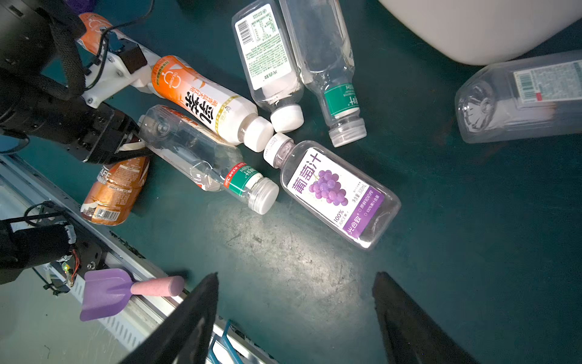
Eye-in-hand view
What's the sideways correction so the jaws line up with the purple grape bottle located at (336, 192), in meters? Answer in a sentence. Measured left/right from the fingertips, the purple grape bottle located at (336, 192) sits 0.05 meters right.
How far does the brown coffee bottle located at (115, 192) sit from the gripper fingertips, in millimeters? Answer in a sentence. Measured from the fingertips, the brown coffee bottle located at (115, 192) is 331 millimeters away.
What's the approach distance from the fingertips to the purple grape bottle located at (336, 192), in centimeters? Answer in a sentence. Along the gripper's pointing direction, the purple grape bottle located at (336, 192) lies ahead of the fingertips by 12 centimeters.
